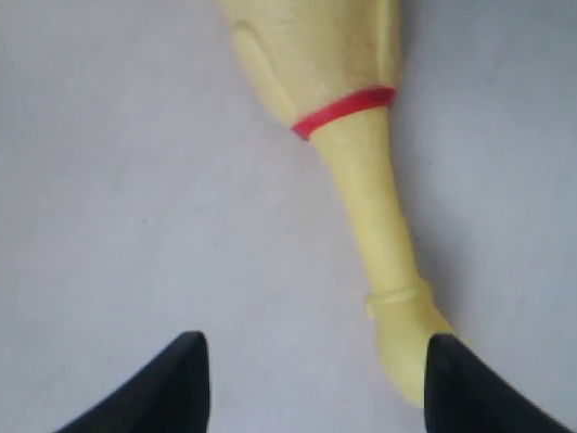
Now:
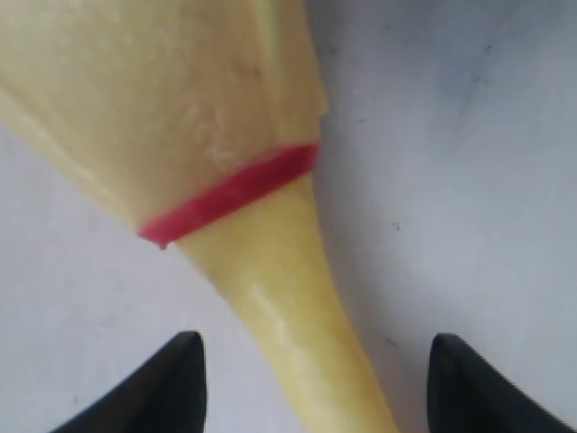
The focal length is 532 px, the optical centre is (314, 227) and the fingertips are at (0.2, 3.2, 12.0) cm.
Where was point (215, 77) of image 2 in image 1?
[354, 44]
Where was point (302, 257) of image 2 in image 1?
[378, 148]
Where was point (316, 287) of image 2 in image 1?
[383, 167]
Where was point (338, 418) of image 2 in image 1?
[384, 242]
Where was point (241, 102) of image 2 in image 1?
[364, 59]
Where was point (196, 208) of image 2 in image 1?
[330, 109]
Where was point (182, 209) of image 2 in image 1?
[322, 108]
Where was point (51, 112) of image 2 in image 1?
[273, 51]
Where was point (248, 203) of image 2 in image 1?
[357, 111]
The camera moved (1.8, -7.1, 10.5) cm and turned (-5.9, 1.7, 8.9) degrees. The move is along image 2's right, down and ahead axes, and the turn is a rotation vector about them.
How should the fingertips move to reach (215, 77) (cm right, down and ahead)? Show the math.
Match in image 1: (354, 44)
Lens distortion: small
Corrected for the turn = (354, 44) rotated by (5.9, -1.7, -8.9) degrees = (305, -22)
Disparity in y = -22 - 77 = -99 px
Pixels from centre = -22 - 227 = -249 px
Depth = (focal length * move down - pixels from centre * move ahead) / disparity = (532 * (-7.1) - (-249) * 10.5) / (-99) = (-3777.2 - (-2614.5)) / (-99) = -1162.7 / (-99) = 11.7 cm
Right of the camera = (x - centre x) * depth / focal length = (215 - 314) * 11.7 / 532 = -2.2 cm
Down from the camera = (y - centre y) * depth / focal length = (77 - 227) * 11.7 / 532 = -3.3 cm
Offset = (right, down, depth) - fingertips = (-2.2, -3.3, 11.7) - (0.2, 3.2, 12.0) = (-2.4, -6.5, -0.3) cm
Between the fingers? no
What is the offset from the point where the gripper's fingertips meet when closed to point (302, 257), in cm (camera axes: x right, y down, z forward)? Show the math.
Match in image 1: (378, 148)
Lens distortion: small
Corrected for the turn = (378, 148) rotated by (5.9, -1.7, -8.9) degrees = (346, 83)
Disparity in y = 83 - 257 = -174 px
Pixels from centre = 83 - 227 = -144 px
Depth = (focal length * move down - pixels from centre * move ahead) / disparity = (532 * (-7.1) - (-144) * 10.5) / (-174) = (-3777.2 - (-1512)) / (-174) = -2265.2 / (-174) = 13.0 cm
Right of the camera = (x - centre x) * depth / focal length = (302 - 314) * 13.0 / 532 = -0.3 cm
Down from the camera = (y - centre y) * depth / focal length = (257 - 227) * 13.0 / 532 = 0.7 cm
Offset = (right, down, depth) - fingertips = (-0.3, 0.7, 13.0) - (0.2, 3.2, 12.0) = (-0.5, -2.5, 1.0) cm
Between the fingers? no
